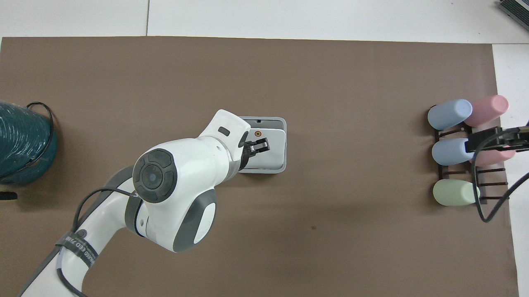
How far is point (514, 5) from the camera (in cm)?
91.6
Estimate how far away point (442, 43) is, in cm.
93.3
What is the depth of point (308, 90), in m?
0.908
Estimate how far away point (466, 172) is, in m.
0.873
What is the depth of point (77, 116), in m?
0.888
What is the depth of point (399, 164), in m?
0.883
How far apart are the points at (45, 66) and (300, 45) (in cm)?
83.4
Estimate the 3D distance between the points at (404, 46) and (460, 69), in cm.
19.4
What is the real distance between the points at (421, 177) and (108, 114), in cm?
99.4
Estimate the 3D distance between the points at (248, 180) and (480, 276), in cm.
74.2
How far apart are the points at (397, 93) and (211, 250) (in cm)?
75.6
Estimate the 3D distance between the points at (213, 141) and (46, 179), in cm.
69.6
